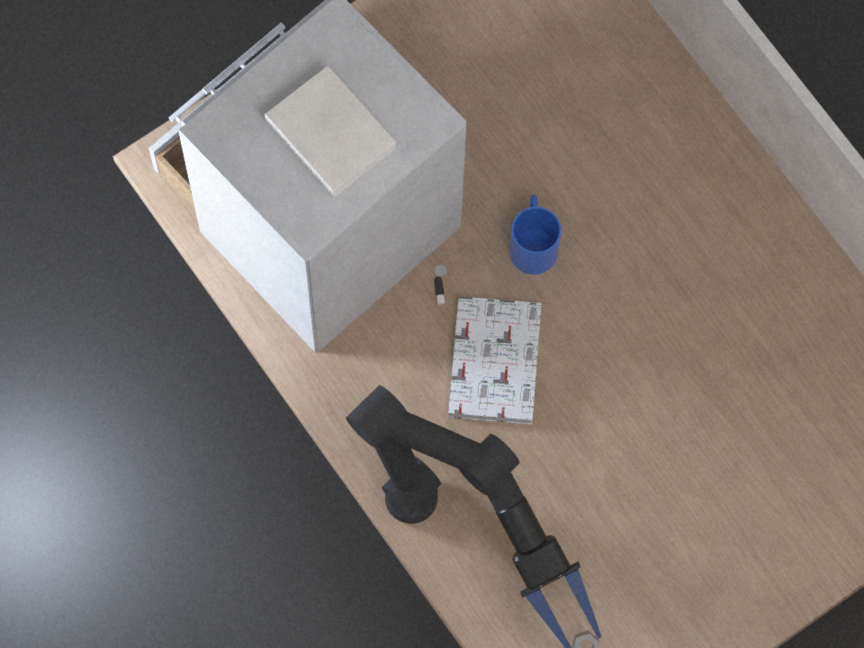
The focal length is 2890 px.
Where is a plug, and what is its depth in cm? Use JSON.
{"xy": [439, 290], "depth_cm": 485.2}
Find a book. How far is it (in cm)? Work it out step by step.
Pixel: (495, 360)
Edges: (490, 421), (500, 300)
Apparent size = sqrt((500 - 490)^2 + (421 - 300)^2) = 121 px
Actual size: about 20.9 cm
Distance = focal length * actual size / apparent size = 2890 * 20.9 / 121 = 499.2 cm
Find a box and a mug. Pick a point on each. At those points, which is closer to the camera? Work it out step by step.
Box: pixel (330, 131), depth: about 439.6 cm
Mug: pixel (535, 239), depth: about 489.0 cm
Depths: 439.6 < 489.0
Closer: box
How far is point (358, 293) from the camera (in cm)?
473.8
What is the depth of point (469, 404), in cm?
477.9
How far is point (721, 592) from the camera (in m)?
4.720
